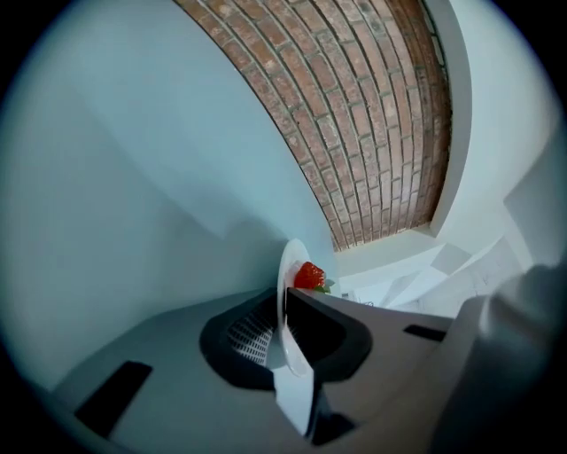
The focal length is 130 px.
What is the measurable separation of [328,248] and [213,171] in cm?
46.0

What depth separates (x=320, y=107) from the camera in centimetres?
32.0

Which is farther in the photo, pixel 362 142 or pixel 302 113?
pixel 362 142

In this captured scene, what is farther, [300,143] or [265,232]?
[300,143]

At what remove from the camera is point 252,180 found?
168mm

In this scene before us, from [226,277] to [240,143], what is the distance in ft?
0.56

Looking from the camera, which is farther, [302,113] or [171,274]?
[302,113]

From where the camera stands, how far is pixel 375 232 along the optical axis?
2.494 ft

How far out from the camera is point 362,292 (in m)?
1.78

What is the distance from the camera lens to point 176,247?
0.07 meters

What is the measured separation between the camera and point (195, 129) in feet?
0.33

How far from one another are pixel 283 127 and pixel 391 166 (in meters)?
0.46

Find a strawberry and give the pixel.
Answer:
[309, 276]

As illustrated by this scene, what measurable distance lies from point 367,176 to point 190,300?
0.63 m

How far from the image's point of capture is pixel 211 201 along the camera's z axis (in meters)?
0.10

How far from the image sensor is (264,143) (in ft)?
0.80

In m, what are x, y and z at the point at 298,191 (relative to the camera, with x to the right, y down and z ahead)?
(0.038, -0.091, 0.350)

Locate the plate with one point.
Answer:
(283, 277)

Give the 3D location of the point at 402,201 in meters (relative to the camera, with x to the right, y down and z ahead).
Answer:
(0.627, -0.122, 0.565)
